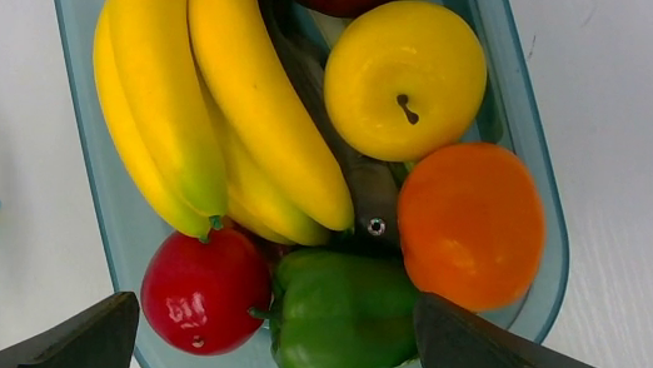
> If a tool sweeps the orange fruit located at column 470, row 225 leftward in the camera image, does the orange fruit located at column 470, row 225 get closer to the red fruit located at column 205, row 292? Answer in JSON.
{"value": "yes"}
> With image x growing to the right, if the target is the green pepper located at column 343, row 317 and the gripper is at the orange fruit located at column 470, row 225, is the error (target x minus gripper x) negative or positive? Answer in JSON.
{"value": "negative"}
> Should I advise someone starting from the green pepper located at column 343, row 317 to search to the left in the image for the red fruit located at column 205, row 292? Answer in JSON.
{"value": "yes"}
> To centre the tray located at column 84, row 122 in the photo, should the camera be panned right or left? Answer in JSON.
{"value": "left"}
